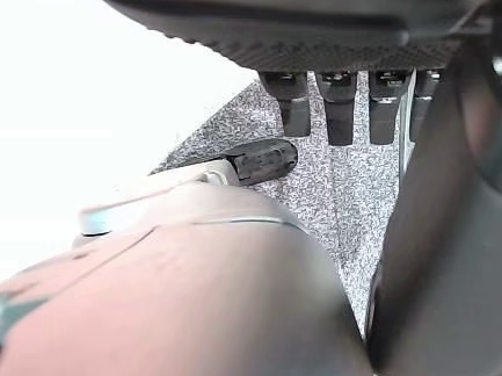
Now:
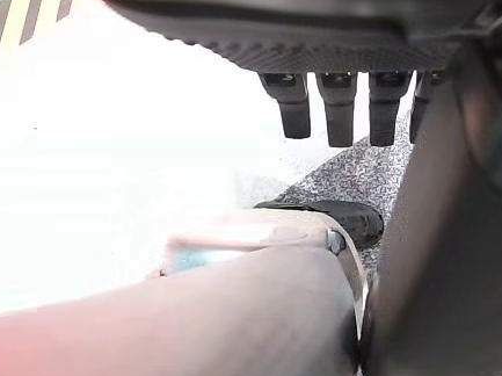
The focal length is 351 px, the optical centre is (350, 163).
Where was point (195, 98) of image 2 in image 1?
[49, 82]
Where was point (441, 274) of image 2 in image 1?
on the gripper
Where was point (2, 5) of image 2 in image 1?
out of view
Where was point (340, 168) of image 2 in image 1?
[215, 130]
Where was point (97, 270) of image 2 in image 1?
out of view
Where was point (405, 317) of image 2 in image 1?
on the gripper
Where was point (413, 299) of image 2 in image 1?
on the gripper
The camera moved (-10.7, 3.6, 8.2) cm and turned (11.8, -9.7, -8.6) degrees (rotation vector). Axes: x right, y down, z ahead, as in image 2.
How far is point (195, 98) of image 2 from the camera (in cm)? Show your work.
Match in image 1: (49, 82)
Lens distortion: small
Without the rotation = (49, 82) rotated by (-11.8, 9.7, 8.6) degrees = (155, 127)
Disparity in x = 155 - 195 = -40 px
Pixels from centre = 155 - 350 = -195 px
Depth = (focal length · move right - pixels from centre · move ahead) / disparity = (351 · (-10.7) - (-195) · 8.2) / (-40) = (-3755.7 - (-1599)) / (-40) = -2156.7 / (-40) = 53.9 cm
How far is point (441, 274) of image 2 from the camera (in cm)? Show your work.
Match in image 1: it moves with the camera, so can't triangulate
Depth by eye ≈ 7.6 cm
